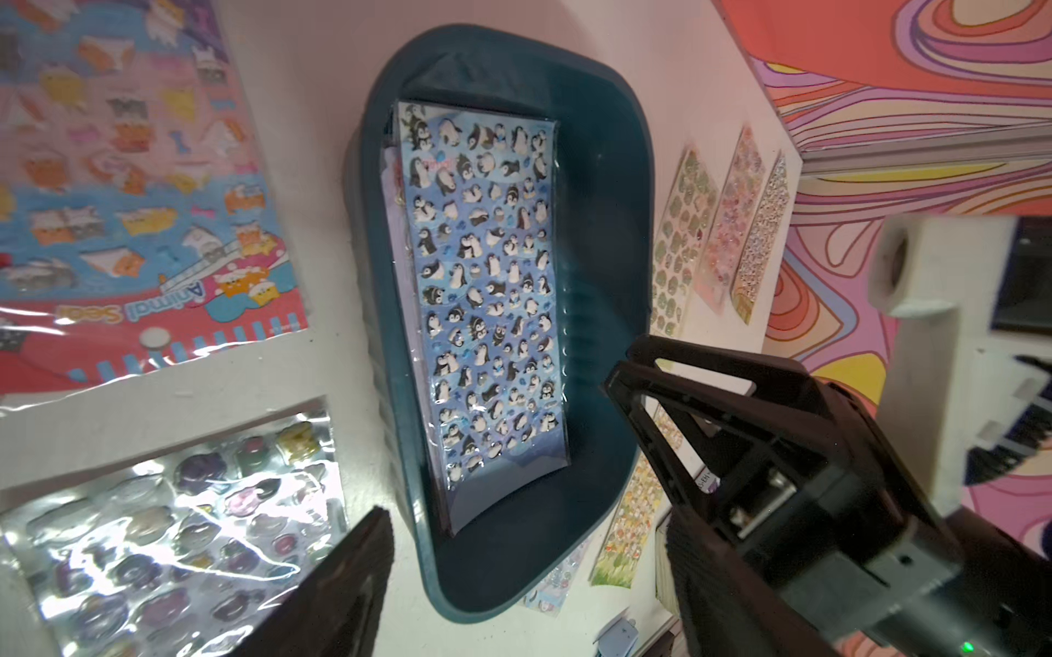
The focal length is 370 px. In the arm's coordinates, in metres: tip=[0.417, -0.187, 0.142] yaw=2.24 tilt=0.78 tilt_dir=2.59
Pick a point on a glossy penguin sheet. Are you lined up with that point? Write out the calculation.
Glossy penguin sheet: at (162, 555)
Where the gripper would land if it went straight down: (413, 435)
Offset right in the picture ≈ -0.077 m
Offset up in the picture ≈ -0.045 m
Picture right, in the arm's axes = (cos(yaw), sin(yaw)) = (cos(2.24), sin(2.24)) = (-0.620, 0.784)
Picture up, in the arm's axes = (-sin(yaw), cos(yaw)) = (-0.784, -0.620)
Move = offset right × picture right + offset up × picture up = -0.077 × (-0.620, 0.784) + (-0.045) × (-0.784, -0.620) = (0.083, -0.032) m
Target = tip + move = (0.417, -0.187) + (0.083, -0.032) = (0.500, -0.219) m
Distance to move = √(0.083² + (-0.032)²) = 0.089 m
Lined up (within 0.02 m)? 0.089 ≥ 0.02, so no
